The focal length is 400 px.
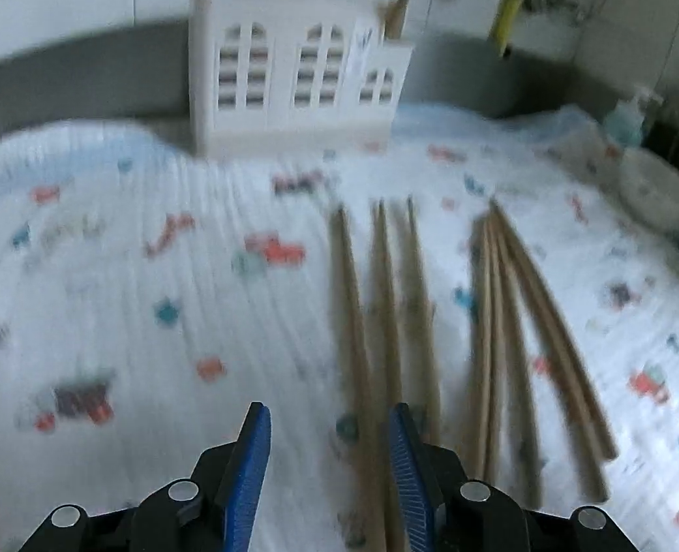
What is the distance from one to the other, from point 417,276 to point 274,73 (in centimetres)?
18.8

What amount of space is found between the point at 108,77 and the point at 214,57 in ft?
0.45

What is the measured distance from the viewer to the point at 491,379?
0.19m

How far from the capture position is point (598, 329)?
240mm

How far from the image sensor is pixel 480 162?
39.3cm

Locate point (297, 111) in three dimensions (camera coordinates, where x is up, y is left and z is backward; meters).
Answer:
(0.137, 0.034, -0.314)

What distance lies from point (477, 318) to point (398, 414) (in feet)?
0.43

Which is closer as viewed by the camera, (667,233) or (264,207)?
(264,207)

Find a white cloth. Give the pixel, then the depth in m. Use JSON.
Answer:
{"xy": [32, 296], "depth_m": 0.188}

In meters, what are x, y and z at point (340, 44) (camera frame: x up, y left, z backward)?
(0.184, -0.002, -0.281)

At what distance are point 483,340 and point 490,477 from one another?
0.08m

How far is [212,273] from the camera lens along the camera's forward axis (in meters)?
0.22

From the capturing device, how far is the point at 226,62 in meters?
0.26

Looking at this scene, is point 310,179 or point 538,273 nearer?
point 538,273

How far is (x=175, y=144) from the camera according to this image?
326 mm

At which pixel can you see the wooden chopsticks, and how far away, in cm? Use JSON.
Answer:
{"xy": [393, 361], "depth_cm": 19.4}

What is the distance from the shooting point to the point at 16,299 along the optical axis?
18.5 centimetres

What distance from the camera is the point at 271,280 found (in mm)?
225

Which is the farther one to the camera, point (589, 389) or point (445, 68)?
point (445, 68)
